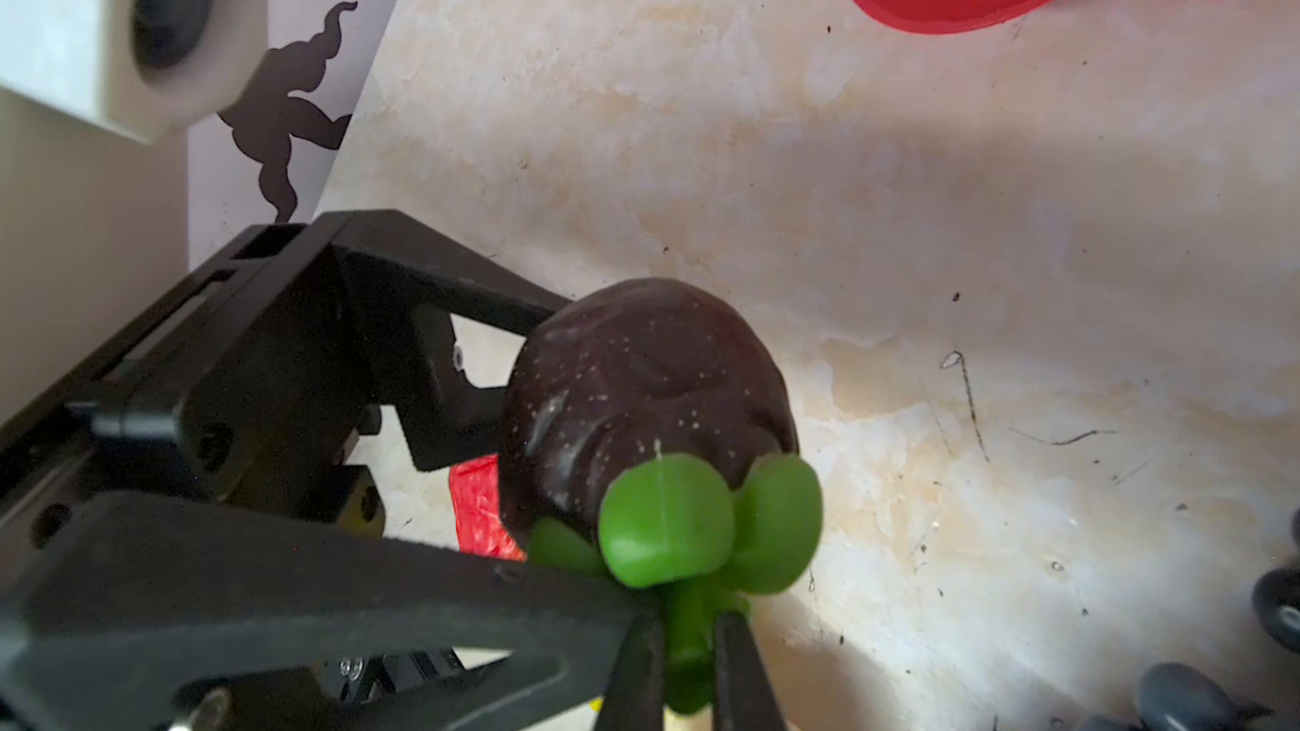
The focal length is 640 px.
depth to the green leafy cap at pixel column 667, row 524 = 0.09 metres.
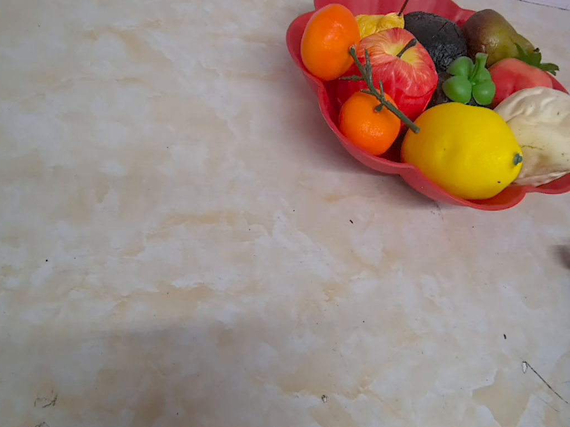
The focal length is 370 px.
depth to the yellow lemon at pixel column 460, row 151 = 0.24 metres.
